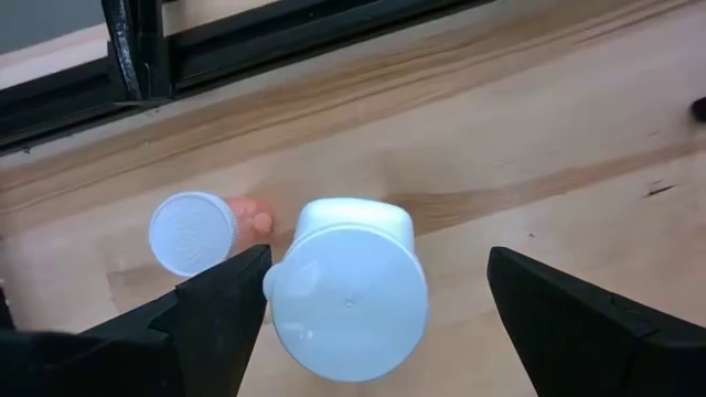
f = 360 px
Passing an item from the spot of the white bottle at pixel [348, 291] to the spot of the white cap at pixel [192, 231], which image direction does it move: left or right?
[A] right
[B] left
B
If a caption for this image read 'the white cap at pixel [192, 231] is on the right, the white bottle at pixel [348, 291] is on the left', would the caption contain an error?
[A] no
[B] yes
B
